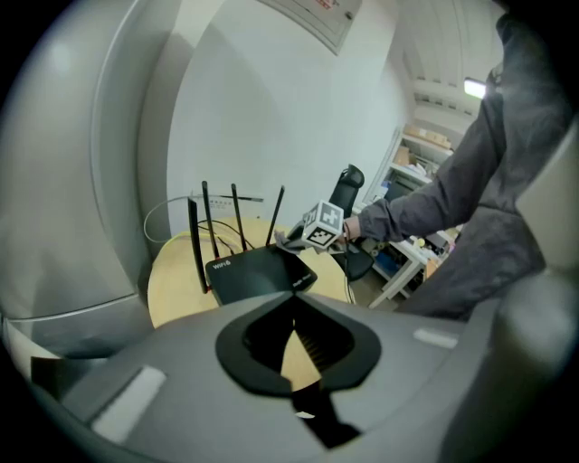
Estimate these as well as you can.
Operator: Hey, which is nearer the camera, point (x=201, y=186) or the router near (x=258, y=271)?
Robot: the router near (x=258, y=271)
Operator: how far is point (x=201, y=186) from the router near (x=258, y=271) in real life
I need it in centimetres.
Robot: roughly 39.3 centimetres
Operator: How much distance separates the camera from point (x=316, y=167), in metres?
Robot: roughly 0.696 metres
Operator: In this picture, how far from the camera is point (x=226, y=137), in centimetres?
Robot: roughly 40.0 centimetres
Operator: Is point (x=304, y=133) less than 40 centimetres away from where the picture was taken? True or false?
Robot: false
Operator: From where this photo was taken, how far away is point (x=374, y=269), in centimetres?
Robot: roughly 199.6 centimetres
